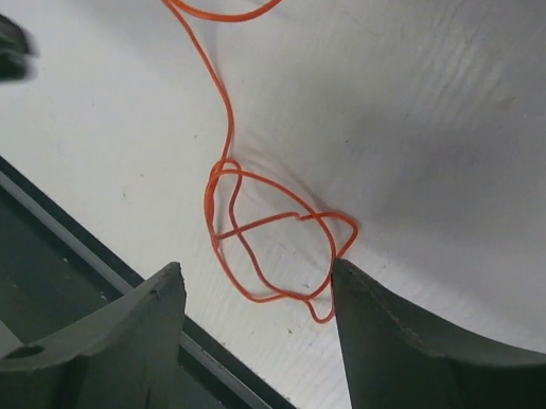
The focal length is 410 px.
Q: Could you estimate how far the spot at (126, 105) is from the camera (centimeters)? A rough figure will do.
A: 21cm
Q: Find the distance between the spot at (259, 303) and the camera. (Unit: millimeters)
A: 203mm
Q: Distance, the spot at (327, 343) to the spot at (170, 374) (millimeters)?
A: 91mm
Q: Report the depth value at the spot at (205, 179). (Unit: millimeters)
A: 196mm
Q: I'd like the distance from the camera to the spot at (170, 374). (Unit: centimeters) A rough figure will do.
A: 12cm
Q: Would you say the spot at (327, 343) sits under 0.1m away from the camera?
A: no
